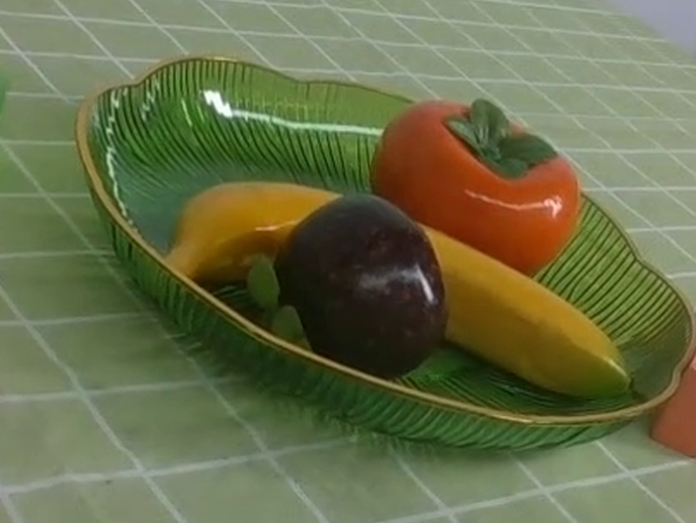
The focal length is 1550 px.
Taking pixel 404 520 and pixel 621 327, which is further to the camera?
pixel 621 327

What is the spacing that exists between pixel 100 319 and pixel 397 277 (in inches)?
3.98

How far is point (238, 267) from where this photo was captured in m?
0.549

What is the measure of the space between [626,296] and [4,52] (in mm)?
287

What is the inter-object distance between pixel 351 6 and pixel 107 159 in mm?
384

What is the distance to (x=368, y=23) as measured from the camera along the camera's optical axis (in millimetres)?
919

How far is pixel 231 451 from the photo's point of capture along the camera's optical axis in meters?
0.489

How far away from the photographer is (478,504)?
0.522 meters

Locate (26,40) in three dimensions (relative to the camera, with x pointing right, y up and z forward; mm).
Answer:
(-144, 99, 703)

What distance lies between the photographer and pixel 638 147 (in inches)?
36.30

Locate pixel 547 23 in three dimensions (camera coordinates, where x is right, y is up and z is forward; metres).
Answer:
(0.139, 0.166, 1.081)

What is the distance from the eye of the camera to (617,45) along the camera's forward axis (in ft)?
3.616

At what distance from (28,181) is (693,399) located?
26.6 cm

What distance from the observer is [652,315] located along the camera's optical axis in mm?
632

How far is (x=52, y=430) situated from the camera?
1.506ft

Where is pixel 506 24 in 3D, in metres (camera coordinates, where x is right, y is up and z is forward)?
(0.106, 0.158, 1.038)

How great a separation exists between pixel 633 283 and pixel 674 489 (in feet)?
0.335

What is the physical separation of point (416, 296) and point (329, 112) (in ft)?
0.629

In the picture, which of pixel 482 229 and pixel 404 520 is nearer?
pixel 404 520

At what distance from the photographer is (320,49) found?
0.845 meters
